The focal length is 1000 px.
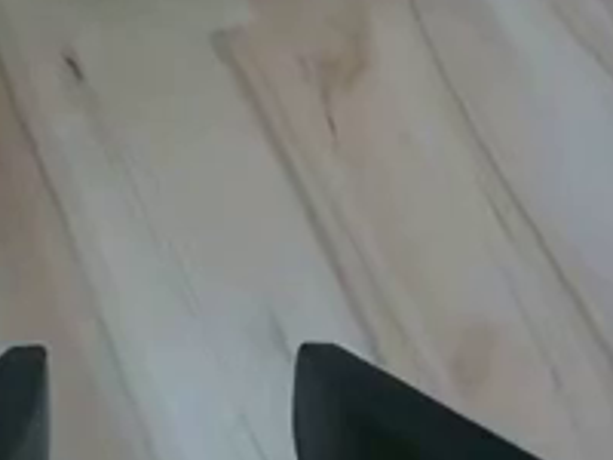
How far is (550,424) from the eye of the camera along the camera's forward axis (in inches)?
13.02

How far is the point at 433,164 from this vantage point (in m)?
0.366

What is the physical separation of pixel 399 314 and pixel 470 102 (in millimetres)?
91

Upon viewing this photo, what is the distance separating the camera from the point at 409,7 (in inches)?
15.63

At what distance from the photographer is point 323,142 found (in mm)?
361

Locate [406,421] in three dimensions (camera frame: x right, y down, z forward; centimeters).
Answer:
(0.8, 1.6, 8.9)

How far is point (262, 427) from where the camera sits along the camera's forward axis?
308mm

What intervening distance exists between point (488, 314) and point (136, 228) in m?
0.117

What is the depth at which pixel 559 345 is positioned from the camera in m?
0.344

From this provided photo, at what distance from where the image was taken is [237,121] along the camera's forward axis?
357mm

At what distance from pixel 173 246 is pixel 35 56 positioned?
9.0 cm

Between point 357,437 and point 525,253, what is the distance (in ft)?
0.904

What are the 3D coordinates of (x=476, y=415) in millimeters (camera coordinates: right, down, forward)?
(50, 57, 327)

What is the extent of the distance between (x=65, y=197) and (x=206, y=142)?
54 mm

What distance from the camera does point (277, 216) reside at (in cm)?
34.3

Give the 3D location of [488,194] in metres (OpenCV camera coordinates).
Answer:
(0.060, -0.012, 0.365)

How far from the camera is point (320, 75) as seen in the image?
374mm
